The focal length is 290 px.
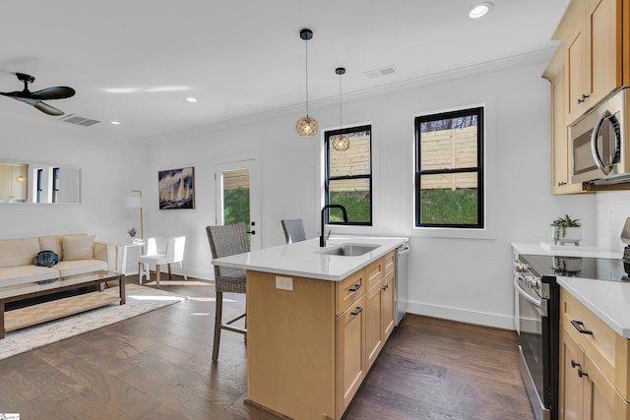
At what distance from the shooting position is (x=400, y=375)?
2209 mm

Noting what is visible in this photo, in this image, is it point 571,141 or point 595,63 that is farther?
point 571,141

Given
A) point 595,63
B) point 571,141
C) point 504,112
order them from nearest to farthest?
point 595,63 → point 571,141 → point 504,112

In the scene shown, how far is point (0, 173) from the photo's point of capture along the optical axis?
434cm

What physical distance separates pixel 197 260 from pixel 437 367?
14.6 ft

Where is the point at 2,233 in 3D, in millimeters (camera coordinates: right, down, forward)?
(-4687, 354, 4348)

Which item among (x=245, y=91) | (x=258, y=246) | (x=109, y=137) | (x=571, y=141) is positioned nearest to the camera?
(x=571, y=141)

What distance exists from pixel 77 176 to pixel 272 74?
426cm

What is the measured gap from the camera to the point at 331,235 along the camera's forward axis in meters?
3.92

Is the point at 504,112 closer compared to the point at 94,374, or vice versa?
the point at 94,374

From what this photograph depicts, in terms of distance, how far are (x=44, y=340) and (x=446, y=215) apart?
14.4 ft

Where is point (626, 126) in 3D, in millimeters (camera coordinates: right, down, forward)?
(1499, -403, 1395)

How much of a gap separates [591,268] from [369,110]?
2.78 m

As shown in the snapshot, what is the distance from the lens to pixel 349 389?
174cm

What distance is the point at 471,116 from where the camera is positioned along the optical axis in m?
3.28

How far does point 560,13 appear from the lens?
2256mm

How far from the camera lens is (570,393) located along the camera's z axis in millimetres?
1347

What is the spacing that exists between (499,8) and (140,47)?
10.0ft

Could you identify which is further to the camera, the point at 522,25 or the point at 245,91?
the point at 245,91

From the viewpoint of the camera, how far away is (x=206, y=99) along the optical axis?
13.1 feet

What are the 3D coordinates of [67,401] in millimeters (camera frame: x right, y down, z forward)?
(-1661, 1287, 1944)

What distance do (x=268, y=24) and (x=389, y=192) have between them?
7.32 ft

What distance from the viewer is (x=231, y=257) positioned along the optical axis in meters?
2.08
